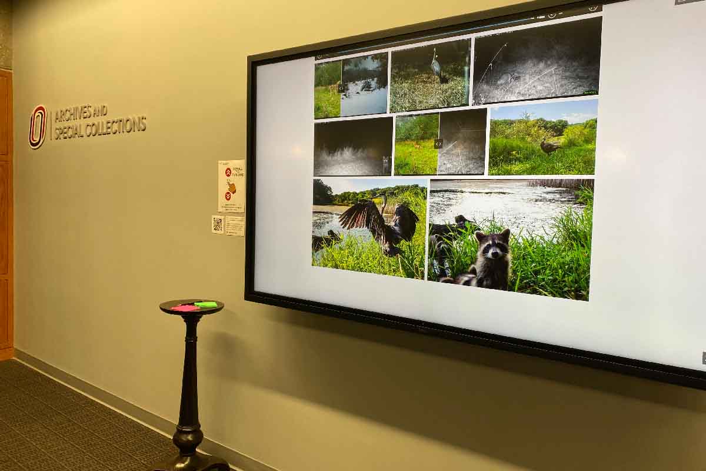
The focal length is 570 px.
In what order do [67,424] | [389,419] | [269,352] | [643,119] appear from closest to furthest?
[643,119]
[389,419]
[269,352]
[67,424]

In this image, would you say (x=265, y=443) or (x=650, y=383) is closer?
(x=650, y=383)

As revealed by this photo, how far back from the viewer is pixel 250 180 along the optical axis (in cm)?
218

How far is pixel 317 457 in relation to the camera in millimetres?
2303

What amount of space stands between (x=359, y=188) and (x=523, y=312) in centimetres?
69

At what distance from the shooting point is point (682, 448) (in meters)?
1.50

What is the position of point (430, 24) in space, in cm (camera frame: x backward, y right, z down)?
(-168, 23, -62)

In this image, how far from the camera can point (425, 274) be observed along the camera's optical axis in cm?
176

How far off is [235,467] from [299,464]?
16.0 inches

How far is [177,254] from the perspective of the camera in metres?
2.86

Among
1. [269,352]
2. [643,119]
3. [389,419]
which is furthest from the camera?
[269,352]

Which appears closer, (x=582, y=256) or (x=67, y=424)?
(x=582, y=256)

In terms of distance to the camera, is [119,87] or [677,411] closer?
[677,411]

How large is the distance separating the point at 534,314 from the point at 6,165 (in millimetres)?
3951

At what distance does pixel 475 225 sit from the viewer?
166 centimetres

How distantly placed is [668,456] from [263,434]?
5.27 feet

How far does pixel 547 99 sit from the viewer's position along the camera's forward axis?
1.52m

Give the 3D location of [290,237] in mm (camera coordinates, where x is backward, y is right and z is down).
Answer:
(-2100, -229, 8)

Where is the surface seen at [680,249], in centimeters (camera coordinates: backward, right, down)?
(-132, 76, 3)

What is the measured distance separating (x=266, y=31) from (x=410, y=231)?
3.90 feet

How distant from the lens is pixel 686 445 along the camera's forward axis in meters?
1.50

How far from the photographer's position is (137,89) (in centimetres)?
306

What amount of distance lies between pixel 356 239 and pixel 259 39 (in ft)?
3.52
